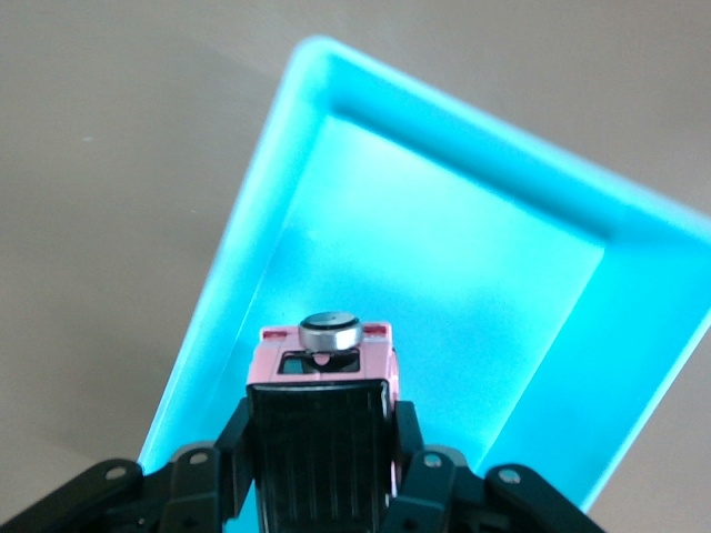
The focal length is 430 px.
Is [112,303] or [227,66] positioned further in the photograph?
[112,303]

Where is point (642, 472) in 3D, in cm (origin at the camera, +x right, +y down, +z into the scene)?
(22.9, 16.5, 34.3)

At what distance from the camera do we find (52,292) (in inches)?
12.62

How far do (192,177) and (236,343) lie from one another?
0.125 m

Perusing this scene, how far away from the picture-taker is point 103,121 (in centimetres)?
29.5

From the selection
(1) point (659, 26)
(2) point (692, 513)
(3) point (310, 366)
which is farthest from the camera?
(2) point (692, 513)

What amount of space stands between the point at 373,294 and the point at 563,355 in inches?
5.50

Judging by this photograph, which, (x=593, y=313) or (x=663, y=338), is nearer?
(x=663, y=338)

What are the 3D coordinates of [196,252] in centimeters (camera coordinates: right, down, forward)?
(-11.8, -1.1, 31.2)

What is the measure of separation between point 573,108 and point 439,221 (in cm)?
11.7

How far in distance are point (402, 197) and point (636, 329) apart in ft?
0.539

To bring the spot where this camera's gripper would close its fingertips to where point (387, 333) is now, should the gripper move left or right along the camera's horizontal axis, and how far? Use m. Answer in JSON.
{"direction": "right", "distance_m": 0.022}

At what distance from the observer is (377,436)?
5.34 inches

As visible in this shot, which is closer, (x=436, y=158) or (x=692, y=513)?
(x=436, y=158)

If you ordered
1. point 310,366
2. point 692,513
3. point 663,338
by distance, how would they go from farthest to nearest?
1. point 692,513
2. point 663,338
3. point 310,366

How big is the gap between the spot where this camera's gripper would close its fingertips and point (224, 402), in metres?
0.197

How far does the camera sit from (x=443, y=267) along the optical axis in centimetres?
31.1

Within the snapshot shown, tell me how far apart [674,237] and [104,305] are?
0.376 meters

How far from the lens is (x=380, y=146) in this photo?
293 mm

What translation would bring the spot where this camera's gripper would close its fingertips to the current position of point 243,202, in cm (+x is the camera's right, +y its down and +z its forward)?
(-4.6, -9.2, 5.0)

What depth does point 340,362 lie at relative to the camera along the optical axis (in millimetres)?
147

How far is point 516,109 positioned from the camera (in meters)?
0.289

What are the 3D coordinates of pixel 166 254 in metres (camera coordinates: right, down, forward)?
(-0.140, -0.010, 0.313)

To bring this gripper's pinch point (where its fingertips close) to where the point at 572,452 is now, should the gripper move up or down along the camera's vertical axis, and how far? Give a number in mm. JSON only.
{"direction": "down", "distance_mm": 51}

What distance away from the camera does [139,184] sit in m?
0.303

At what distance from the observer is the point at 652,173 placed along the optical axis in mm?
296

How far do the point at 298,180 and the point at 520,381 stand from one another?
0.734 ft
